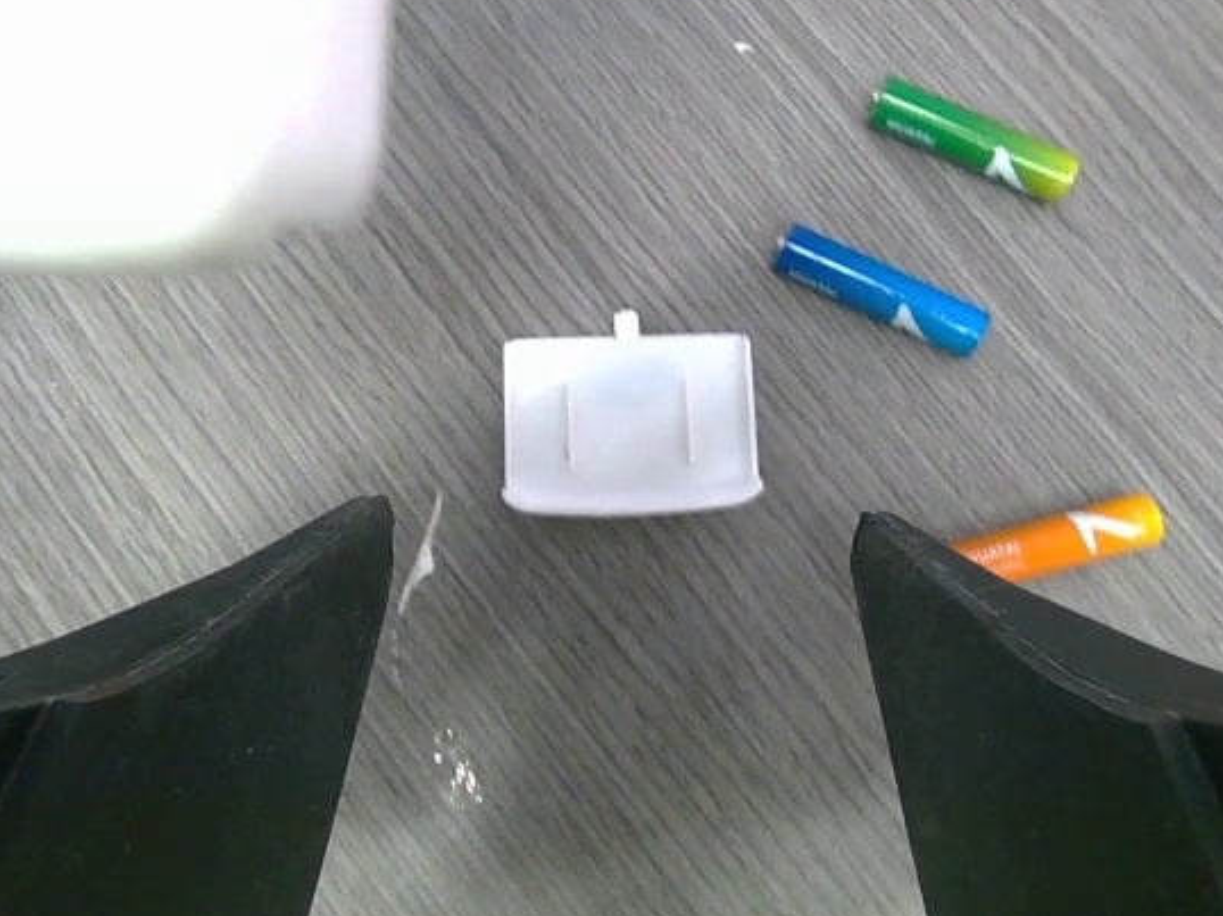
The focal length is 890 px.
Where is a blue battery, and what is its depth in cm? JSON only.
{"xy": [810, 260], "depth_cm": 17.3}
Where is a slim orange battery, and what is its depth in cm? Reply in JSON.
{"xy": [1124, 523], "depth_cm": 16.5}
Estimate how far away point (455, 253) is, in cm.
18.0
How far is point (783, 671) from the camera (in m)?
0.17
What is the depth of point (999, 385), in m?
0.18
